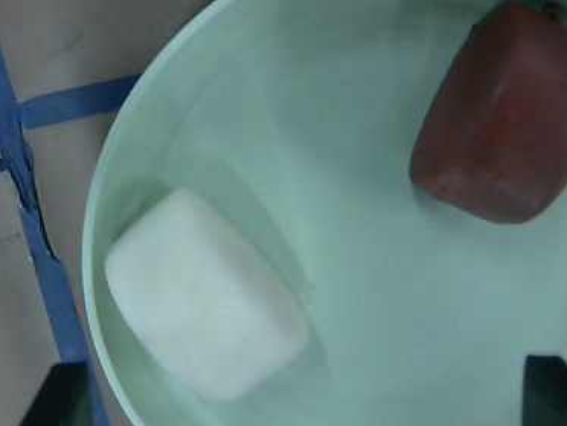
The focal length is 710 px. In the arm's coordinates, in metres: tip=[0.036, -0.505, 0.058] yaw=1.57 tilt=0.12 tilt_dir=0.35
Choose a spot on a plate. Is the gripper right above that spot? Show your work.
Plate: at (365, 260)
Spot straight below the gripper: (279, 273)
Gap right in the image ≈ 0.029 m
Gap up in the image ≈ -0.001 m
Image right, in the arm's axes = (cos(yaw), sin(yaw)) = (cos(1.57), sin(1.57)) = (0.001, 1.000)
Image up, in the arm's axes = (-sin(yaw), cos(yaw)) = (-1.000, 0.001)
Move = gap right × image right + gap up × image up = 0.029 × (0.001, 1.000) + (-0.001) × (-1.000, 0.001) = (0.001, 0.029) m
New position = tip + move = (0.036, -0.505) + (0.001, 0.029) = (0.037, -0.476) m
Distance to move = √(0.001² + 0.029²) = 0.029 m
Lined up (within 0.02 m)? 0.029 ≥ 0.02, so no
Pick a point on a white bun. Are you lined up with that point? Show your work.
White bun: at (206, 295)
Spot straight below the gripper: (279, 273)
Gap right in the image ≈ -0.022 m
Gap up in the image ≈ -0.001 m
Image right, in the arm's axes = (cos(yaw), sin(yaw)) = (cos(1.57), sin(1.57)) = (0.001, 1.000)
Image up, in the arm's axes = (-sin(yaw), cos(yaw)) = (-1.000, 0.001)
Move = gap right × image right + gap up × image up = -0.022 × (0.001, 1.000) + (-0.001) × (-1.000, 0.001) = (0.001, -0.022) m
New position = tip + move = (0.036, -0.505) + (0.001, -0.022) = (0.037, -0.527) m
Distance to move = √(0.001² + (-0.022)²) = 0.022 m
Lined up (within 0.02 m)? 0.022 ≥ 0.02, so no
